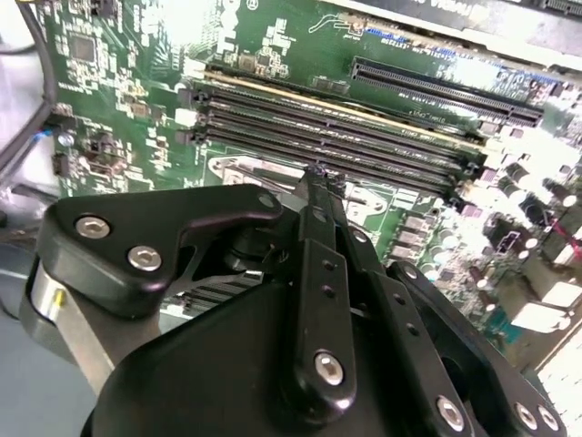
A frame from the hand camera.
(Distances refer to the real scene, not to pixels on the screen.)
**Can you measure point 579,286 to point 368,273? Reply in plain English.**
A straight line from point 579,286 to point 368,273 would be 15.8 cm long.

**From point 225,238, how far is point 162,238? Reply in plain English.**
A straight line from point 225,238 to point 162,238 would be 2.8 cm long.

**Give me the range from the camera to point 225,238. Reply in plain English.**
From the viewpoint of this photo, point 225,238 is 10.5 cm away.

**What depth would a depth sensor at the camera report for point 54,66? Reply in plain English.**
Relative to the camera, point 54,66 sits at a depth of 18.3 cm.

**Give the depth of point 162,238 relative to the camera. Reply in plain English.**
Looking through the camera, point 162,238 is about 7.8 cm away.

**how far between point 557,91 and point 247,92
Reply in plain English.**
From point 557,91 to point 247,92 it is 14.5 cm.

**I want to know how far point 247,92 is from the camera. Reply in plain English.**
Point 247,92 sits 17.6 cm from the camera.

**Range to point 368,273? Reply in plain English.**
The distance between the lens and point 368,273 is 10.0 cm.

